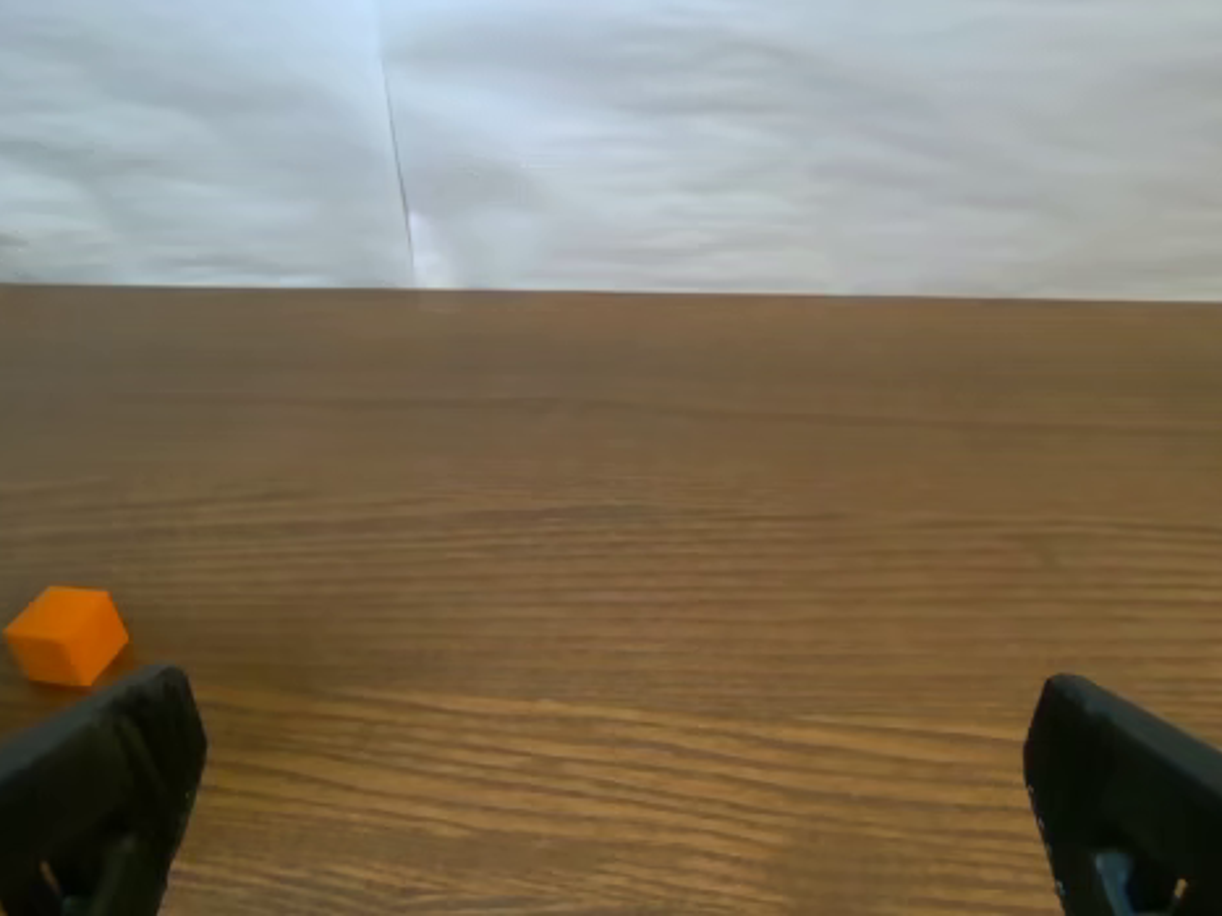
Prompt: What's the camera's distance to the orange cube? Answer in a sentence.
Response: It's 31.5 cm away.

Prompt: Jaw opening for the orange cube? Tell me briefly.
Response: Something like 4.4 cm.

